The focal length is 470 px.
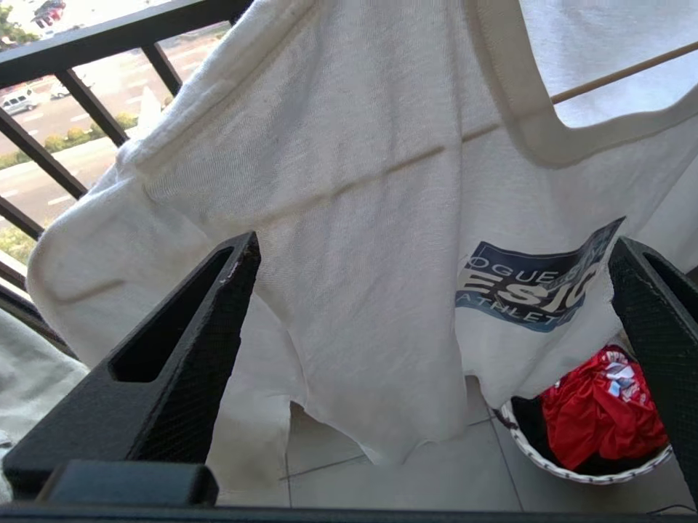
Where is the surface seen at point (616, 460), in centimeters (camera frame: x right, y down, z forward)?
(55.4, 41.2, 91.6)

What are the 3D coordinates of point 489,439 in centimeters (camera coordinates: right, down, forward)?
(40.1, 50.9, 130.2)

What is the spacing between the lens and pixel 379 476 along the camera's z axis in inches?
52.93

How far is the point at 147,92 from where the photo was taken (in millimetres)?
781

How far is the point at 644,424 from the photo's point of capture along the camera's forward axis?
879 millimetres

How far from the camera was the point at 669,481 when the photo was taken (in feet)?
3.644

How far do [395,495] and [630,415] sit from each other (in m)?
0.692

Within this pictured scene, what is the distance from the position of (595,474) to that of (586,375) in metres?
0.205

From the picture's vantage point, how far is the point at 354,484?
1353mm

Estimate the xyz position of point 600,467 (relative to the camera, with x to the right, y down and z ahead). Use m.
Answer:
(0.528, 0.434, 0.933)

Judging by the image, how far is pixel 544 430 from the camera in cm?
102.4

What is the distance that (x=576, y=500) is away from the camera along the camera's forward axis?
1.151 m

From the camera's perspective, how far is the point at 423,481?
129.9 centimetres

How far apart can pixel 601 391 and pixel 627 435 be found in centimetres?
9.6

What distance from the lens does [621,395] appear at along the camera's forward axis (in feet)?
3.032
